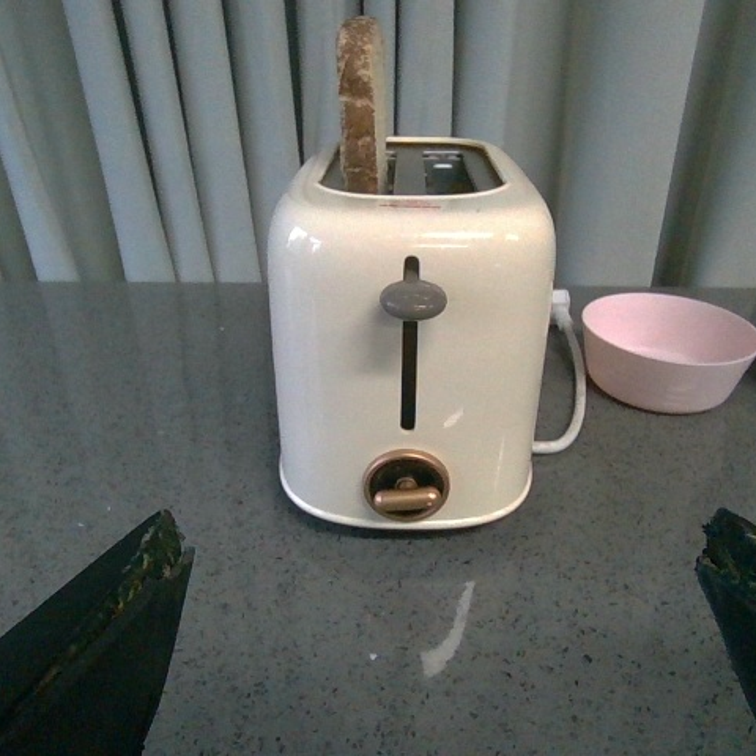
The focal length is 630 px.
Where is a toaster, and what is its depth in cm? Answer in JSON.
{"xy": [410, 292], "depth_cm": 22.0}
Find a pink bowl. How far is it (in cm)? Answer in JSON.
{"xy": [689, 374], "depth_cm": 38.6}
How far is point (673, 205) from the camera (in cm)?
60.7
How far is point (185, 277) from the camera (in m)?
0.64
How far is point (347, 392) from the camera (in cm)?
26.4
